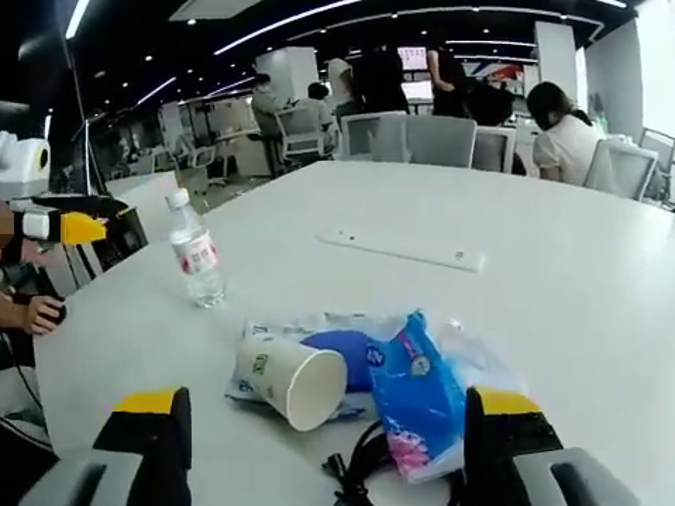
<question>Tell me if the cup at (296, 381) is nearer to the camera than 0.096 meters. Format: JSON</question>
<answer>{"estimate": false}</answer>
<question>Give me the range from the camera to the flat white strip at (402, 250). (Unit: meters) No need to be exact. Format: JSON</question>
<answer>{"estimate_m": 0.51}</answer>
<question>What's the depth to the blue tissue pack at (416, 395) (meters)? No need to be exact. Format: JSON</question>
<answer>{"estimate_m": 0.20}</answer>
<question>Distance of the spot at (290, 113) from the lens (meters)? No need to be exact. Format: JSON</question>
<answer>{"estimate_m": 2.85}</answer>
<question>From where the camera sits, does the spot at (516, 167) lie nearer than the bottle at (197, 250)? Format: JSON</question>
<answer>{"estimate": false}</answer>
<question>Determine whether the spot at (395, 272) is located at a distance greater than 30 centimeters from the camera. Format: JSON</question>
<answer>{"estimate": true}</answer>
